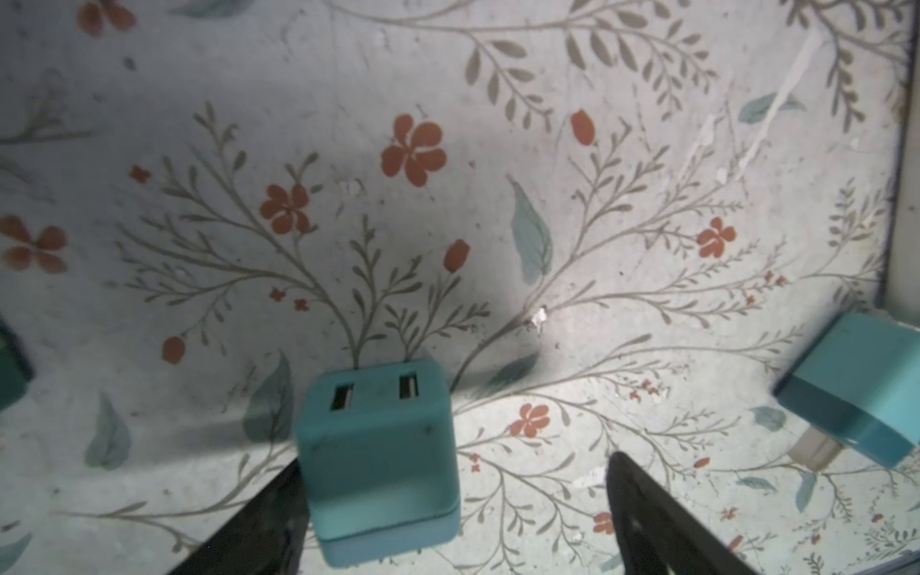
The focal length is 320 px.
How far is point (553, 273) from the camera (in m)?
0.104
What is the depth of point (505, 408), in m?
0.118
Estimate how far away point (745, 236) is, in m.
0.113
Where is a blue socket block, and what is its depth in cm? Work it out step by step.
Pixel: (375, 426)
Edges: (302, 475), (455, 452)
Size in the image = √((455 - 302)² + (475 - 452)²) = 155 px
Physical size ≈ 3.9 cm
Distance from the camera = focal length × physical size / size in the image = 320 × 3.9 / 155 = 8.1 cm
